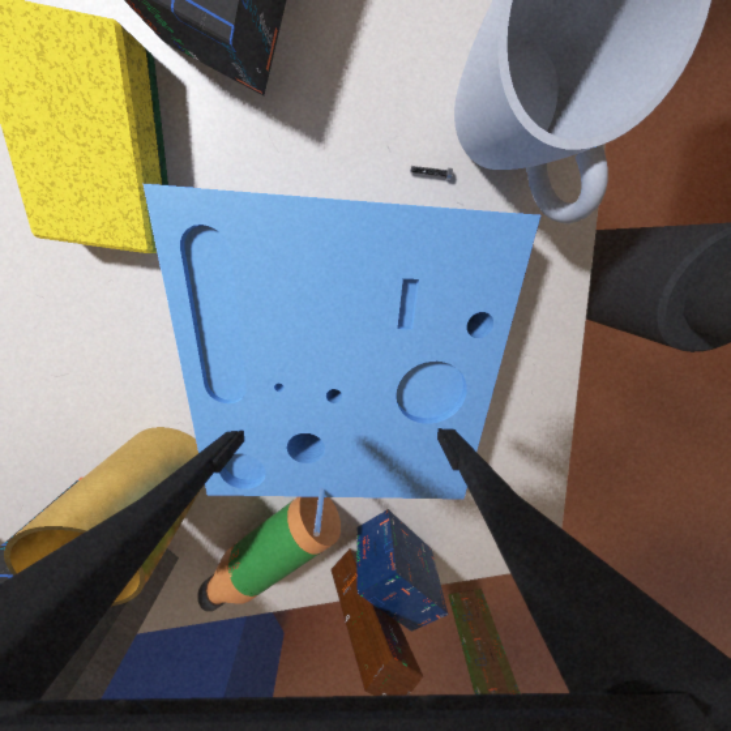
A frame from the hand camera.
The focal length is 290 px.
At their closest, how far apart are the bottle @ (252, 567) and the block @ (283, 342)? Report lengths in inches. 0.9
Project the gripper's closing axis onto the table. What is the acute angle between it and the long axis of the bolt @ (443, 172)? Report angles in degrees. 6
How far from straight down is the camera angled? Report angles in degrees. 23
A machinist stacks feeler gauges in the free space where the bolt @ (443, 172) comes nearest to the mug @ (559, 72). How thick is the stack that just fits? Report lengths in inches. 0.4
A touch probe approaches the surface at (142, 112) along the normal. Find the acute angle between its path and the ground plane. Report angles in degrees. 0
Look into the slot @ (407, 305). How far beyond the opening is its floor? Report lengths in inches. 0.2
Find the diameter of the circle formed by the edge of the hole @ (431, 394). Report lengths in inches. 1.9
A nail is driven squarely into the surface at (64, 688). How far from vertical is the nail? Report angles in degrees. 89
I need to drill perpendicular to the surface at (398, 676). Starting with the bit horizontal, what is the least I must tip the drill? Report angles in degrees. 67
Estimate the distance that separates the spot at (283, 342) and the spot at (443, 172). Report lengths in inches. 5.7
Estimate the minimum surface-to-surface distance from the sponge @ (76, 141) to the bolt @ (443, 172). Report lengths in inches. 5.8
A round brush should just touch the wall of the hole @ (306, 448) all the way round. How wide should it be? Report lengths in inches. 1.1
